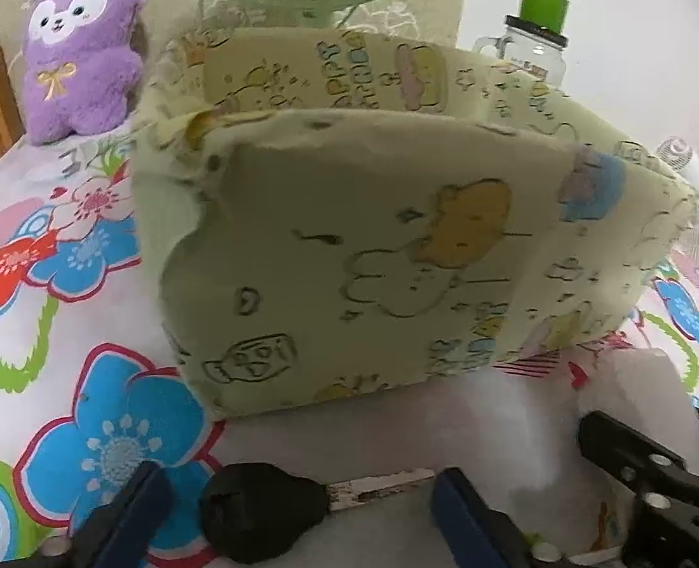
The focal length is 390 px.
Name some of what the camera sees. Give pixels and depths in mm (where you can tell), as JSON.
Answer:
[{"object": "purple plush", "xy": [79, 40]}, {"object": "pale green cartoon-print fabric bin", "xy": [388, 250], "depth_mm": 81}, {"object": "black-headed key", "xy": [261, 513], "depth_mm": 98}]

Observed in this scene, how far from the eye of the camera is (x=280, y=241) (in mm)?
70

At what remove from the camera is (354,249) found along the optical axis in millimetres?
78

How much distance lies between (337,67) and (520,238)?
0.15m

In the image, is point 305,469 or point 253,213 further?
point 305,469

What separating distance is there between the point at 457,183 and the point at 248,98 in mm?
155

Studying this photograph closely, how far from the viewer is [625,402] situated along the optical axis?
0.507 ft

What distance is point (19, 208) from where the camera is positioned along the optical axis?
212mm

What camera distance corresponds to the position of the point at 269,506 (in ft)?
0.33

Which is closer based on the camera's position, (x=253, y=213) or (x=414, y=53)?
(x=253, y=213)

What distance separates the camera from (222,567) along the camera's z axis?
87 millimetres

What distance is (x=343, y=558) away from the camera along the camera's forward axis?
0.311ft

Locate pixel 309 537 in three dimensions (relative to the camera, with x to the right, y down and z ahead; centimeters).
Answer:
(-1.0, 7.5, 9.8)

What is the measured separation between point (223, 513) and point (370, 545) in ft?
0.15

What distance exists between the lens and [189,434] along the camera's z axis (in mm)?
116

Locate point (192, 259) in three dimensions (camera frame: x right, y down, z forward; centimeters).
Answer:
(-2.8, -0.5, 6.7)

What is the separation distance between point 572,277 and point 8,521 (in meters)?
0.21

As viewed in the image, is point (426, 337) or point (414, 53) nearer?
point (426, 337)
